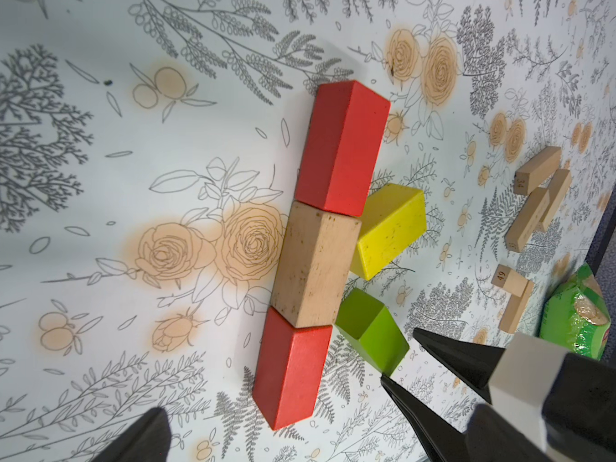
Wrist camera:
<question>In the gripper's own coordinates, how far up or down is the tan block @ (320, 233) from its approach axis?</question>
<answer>up by 0.9 in</answer>
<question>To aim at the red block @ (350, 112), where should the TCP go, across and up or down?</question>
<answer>right by 0.7 in, up by 3.0 in</answer>
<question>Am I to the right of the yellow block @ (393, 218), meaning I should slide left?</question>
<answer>no</answer>
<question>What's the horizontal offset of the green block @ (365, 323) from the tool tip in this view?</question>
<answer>right by 1.4 in</answer>
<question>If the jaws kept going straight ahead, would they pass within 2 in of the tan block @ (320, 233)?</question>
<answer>yes</answer>
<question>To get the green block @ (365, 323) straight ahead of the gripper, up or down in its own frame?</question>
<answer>down</answer>
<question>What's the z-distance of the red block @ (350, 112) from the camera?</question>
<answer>~5.7 in</answer>
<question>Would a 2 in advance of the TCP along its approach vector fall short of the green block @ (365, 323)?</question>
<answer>yes</answer>
